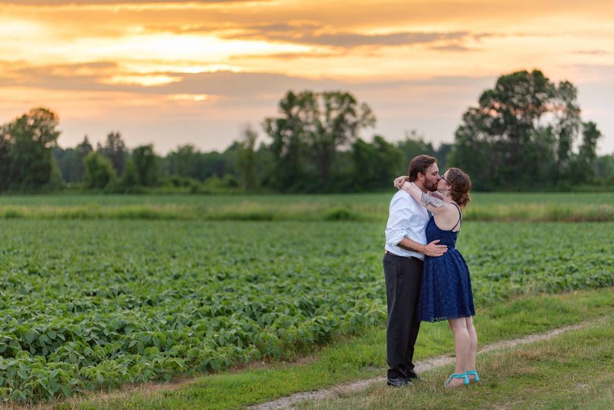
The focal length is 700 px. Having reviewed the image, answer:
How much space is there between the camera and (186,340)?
9.80m

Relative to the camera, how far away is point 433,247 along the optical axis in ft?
25.3

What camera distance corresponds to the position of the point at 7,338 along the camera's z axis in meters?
9.20

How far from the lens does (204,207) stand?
52.8 m

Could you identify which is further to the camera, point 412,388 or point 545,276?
point 545,276

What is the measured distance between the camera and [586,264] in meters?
18.2

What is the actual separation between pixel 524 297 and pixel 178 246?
50.1ft

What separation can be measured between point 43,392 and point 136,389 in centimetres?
102

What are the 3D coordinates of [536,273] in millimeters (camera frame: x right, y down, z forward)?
(5644, 1672, 17141)

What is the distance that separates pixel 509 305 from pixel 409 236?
250 inches

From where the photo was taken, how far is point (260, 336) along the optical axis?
10.2 meters

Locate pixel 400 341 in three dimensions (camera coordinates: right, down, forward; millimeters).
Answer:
(1073, 1575, 8055)

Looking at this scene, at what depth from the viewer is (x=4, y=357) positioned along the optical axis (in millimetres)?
9055

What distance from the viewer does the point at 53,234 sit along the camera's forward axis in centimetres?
3191

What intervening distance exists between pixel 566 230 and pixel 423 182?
25.9m

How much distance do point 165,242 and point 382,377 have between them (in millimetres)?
20206

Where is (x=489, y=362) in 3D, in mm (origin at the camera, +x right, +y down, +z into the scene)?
(2321, 1996, 8875)

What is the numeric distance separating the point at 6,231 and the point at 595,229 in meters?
27.7

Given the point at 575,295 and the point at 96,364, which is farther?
the point at 575,295

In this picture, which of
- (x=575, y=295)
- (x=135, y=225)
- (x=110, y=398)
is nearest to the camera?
(x=110, y=398)

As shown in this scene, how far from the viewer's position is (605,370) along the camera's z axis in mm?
8562

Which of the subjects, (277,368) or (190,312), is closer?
(277,368)

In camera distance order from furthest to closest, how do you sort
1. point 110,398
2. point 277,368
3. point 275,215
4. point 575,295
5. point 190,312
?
point 275,215, point 575,295, point 190,312, point 277,368, point 110,398
